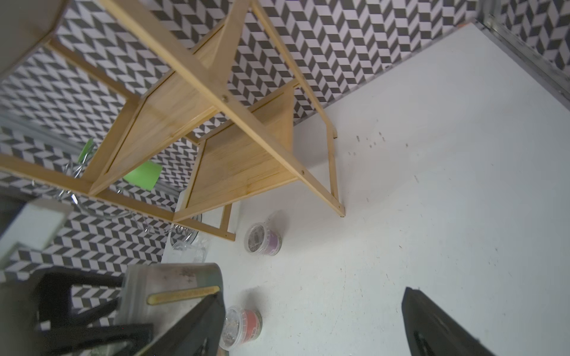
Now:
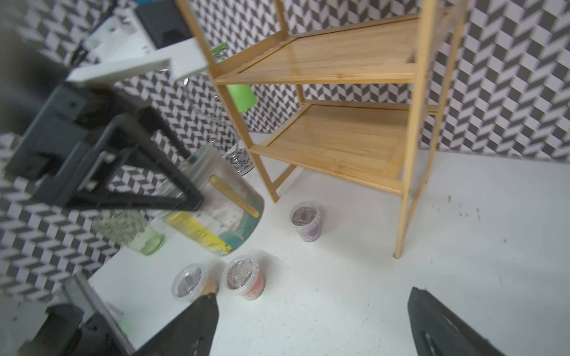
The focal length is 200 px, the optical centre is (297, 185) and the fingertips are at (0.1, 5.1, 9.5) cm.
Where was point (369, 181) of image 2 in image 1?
[272, 184]
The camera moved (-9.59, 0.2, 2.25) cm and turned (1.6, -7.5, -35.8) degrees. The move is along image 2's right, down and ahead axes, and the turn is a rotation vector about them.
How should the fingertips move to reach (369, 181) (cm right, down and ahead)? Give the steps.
Same point in image 1: (272, 184)
Lens distortion: small
With the camera's turn undone = (272, 184) rotated by (-1.6, 7.5, 35.8) degrees = (300, 183)
Disparity in x = 300 - 369 = -69 px
Pixels from centre = 300 - 297 = 3 px
Depth = (focal length * move right - pixels from centre * move ahead) / disparity = (200 * (-9.59) - 3 * 2.25) / (-69) = (-1918 - 6.75) / (-69) = -1924.75 / (-69) = 27.9 cm
Right of the camera = (x - centre x) * depth / focal length = (369 - 297) * 27.9 / 200 = 10.0 cm
Down from the camera = (y - centre y) * depth / focal length = (181 - 185) * 27.9 / 200 = -0.6 cm
Offset = (right, down, depth) - fingertips = (10.0, -0.6, 27.9) - (0.1, 5.1, 9.5) = (9.9, -5.7, 18.4) cm
Between the fingers? no
